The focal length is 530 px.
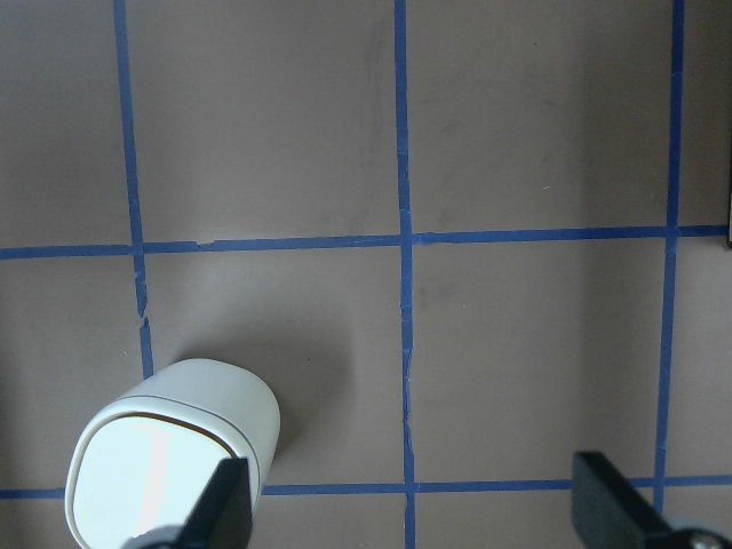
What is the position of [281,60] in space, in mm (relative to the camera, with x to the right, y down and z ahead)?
(-78, -181, 452)

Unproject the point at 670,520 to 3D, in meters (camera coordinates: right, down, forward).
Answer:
(0.286, 0.240, 0.504)

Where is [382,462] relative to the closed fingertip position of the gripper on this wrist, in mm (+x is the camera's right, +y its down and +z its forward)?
(-2, 122, 342)

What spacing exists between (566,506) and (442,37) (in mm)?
445

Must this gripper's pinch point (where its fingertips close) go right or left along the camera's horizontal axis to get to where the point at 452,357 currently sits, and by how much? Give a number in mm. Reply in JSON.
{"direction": "right", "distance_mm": 62}

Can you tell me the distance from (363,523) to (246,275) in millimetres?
264

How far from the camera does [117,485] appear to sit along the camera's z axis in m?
0.367

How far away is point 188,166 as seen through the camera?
46.6cm

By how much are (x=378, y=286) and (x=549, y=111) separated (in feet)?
0.697

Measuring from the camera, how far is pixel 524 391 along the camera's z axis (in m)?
0.490

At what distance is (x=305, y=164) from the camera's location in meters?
0.464

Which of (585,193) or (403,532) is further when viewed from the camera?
(403,532)

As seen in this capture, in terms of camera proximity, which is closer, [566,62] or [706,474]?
[566,62]

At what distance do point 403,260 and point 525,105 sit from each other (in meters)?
0.170

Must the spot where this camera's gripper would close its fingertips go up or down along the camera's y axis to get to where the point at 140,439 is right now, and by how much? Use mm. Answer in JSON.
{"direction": "down", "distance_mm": 55}

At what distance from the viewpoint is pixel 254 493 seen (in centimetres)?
37.2

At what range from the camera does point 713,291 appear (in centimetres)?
47.3

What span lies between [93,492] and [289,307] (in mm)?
206

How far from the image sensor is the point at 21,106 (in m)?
0.460

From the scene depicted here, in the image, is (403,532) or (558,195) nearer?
(558,195)

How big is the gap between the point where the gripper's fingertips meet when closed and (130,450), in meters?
0.276

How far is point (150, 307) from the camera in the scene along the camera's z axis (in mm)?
485

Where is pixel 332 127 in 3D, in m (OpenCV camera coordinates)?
(-0.035, -0.125, 0.460)

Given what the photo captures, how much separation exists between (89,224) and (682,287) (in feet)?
1.757

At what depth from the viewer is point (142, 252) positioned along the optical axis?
47.8 centimetres
